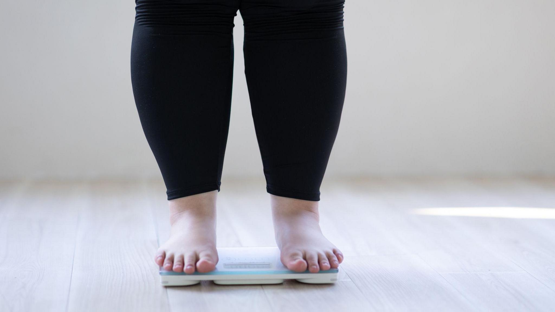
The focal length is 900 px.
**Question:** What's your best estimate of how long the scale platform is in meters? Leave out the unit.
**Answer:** 0.29

